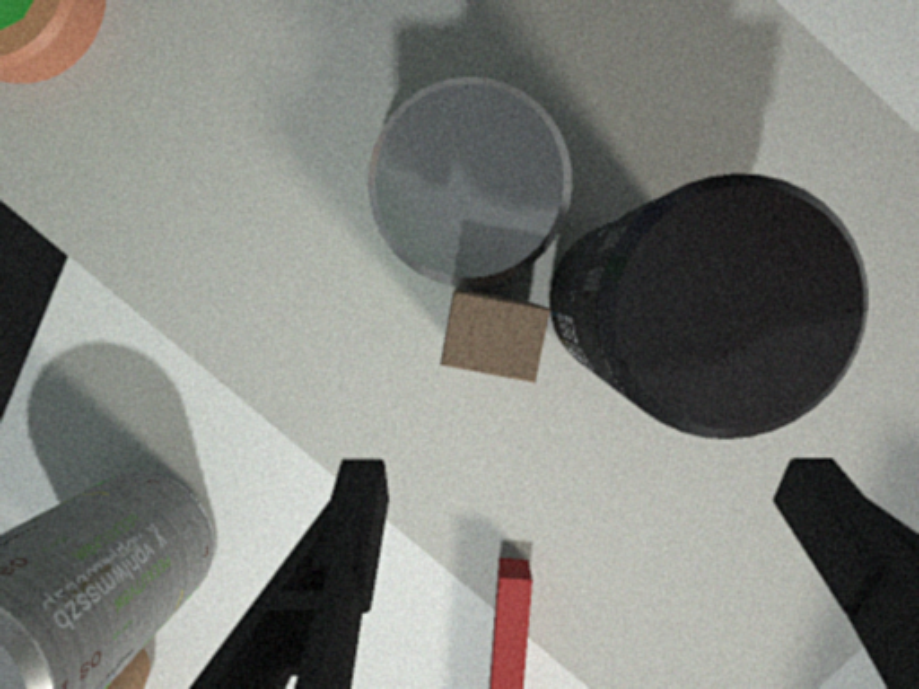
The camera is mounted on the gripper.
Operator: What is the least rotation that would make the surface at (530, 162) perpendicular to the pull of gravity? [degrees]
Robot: 0°
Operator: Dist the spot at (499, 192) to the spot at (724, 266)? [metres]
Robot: 0.100 metres
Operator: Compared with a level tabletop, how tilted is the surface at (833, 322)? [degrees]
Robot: 0°
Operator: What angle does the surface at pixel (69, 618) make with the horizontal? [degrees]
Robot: 90°
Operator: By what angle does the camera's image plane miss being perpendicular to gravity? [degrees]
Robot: 7°
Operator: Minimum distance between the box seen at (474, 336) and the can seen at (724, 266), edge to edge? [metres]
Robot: 0.009 metres
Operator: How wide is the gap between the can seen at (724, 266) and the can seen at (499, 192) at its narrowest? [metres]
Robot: 0.009 metres
